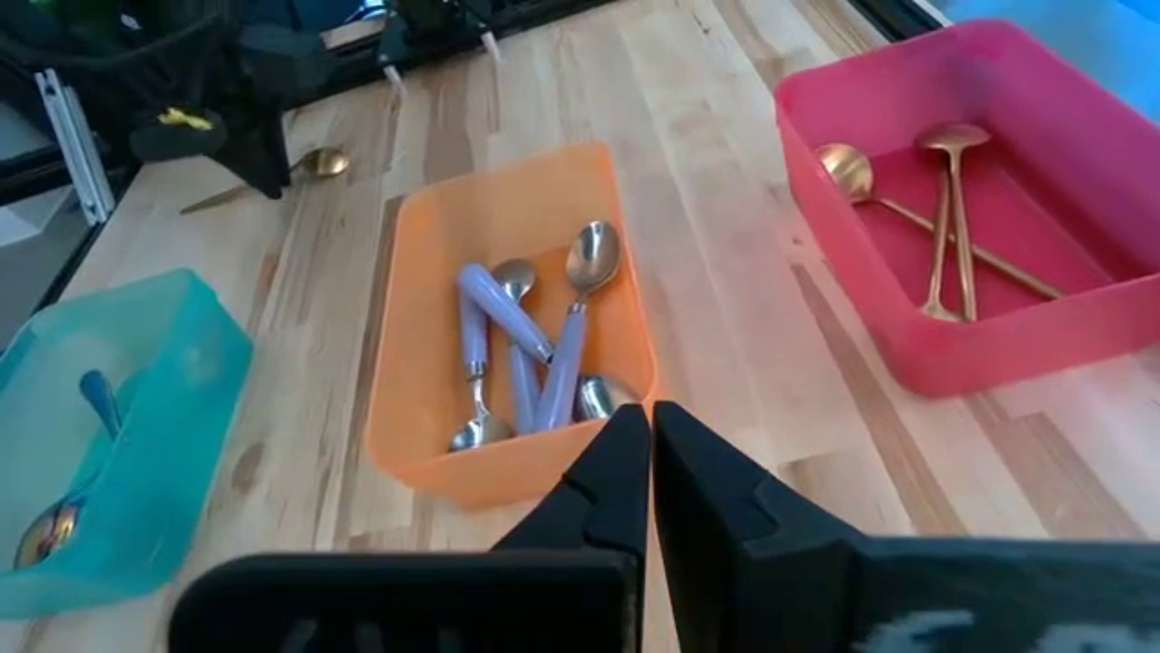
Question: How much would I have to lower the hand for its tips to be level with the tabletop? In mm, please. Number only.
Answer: 162

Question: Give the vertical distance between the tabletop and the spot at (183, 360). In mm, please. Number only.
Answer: 50

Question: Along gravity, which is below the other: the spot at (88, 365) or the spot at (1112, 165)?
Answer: spot at (88, 365)

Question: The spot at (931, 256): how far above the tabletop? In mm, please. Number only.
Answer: 0

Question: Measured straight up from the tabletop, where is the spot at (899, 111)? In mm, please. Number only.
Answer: 28

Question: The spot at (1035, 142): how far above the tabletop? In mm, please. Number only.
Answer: 28

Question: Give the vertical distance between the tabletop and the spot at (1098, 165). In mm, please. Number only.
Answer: 41

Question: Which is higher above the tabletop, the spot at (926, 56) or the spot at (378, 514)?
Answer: spot at (926, 56)

